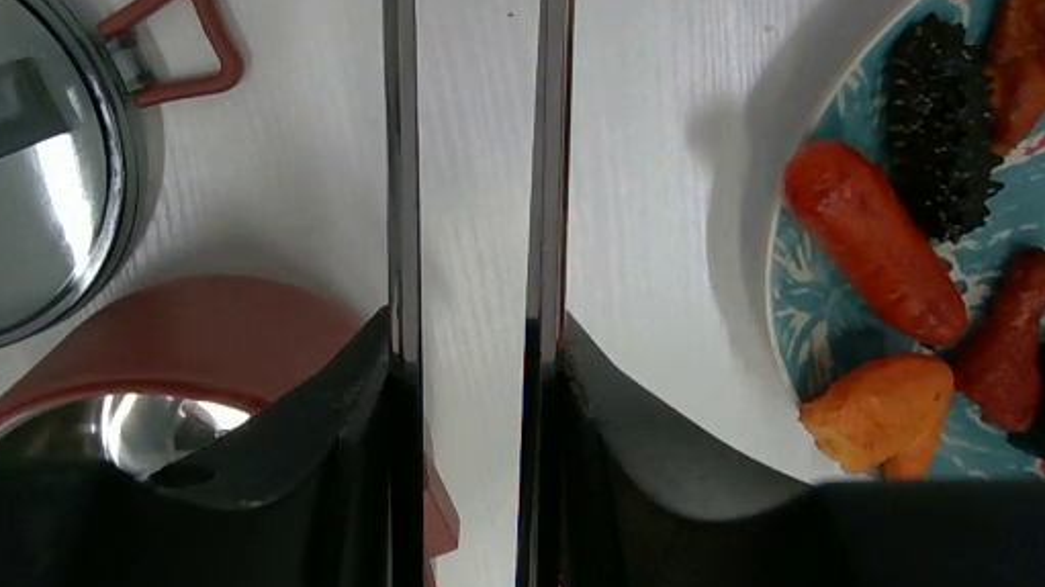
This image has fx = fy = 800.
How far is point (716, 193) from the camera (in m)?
0.28
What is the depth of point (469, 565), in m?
0.32
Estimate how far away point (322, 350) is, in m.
0.23
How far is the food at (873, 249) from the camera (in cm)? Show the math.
Physical size ≈ 2.4 cm
Opposite edges: (845, 273), (909, 219)
Size in pixels = sqrt((909 - 845)^2 + (273 - 219)^2) = 84 px
Depth = focal length * physical size / size in pixels = 800 * 2.4 / 84 = 22.9 cm
